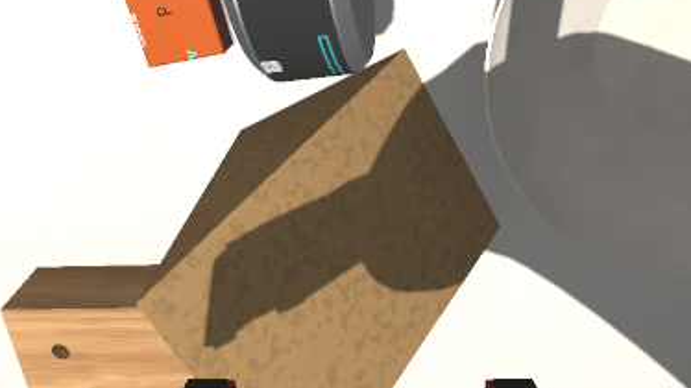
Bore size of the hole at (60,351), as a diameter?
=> 0.008 meters
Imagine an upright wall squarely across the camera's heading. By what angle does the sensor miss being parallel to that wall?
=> 60°
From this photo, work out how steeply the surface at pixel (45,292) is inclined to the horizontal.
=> 90°
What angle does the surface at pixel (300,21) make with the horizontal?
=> 21°
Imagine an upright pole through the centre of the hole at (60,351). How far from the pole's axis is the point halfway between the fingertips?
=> 0.172 meters
